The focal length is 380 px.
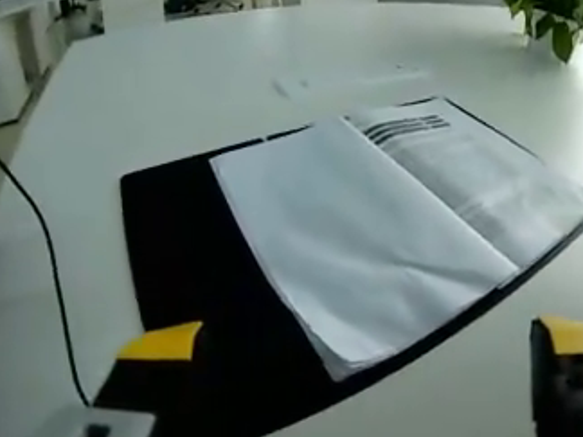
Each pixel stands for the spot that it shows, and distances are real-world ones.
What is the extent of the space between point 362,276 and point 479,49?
2.458ft

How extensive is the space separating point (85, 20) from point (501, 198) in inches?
205.65

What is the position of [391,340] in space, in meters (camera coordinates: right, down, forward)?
(0.069, 0.091, 0.261)

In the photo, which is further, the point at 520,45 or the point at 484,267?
the point at 520,45

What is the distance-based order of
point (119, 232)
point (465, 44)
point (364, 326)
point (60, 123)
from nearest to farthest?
1. point (364, 326)
2. point (119, 232)
3. point (60, 123)
4. point (465, 44)

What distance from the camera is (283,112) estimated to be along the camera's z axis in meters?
0.517

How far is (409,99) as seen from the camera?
54.5 cm

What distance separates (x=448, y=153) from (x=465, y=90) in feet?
0.769

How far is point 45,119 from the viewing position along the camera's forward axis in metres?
0.533

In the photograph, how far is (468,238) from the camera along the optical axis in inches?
12.65

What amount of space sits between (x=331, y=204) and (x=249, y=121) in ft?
0.657

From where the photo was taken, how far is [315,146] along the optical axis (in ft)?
1.452

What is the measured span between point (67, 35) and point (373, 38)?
430.4 centimetres

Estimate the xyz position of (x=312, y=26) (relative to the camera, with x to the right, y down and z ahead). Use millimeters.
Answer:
(38, -473, 854)

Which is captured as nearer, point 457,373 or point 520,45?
point 457,373

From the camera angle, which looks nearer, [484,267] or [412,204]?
[484,267]

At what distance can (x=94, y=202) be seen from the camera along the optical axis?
1.269 feet

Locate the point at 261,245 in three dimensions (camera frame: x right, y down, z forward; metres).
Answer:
(-0.027, 0.024, 0.338)

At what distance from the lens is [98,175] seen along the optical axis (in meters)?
0.422

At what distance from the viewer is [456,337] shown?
0.852 ft

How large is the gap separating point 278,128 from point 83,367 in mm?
367

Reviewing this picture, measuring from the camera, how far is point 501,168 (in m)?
0.395

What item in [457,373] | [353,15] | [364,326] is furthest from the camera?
[353,15]
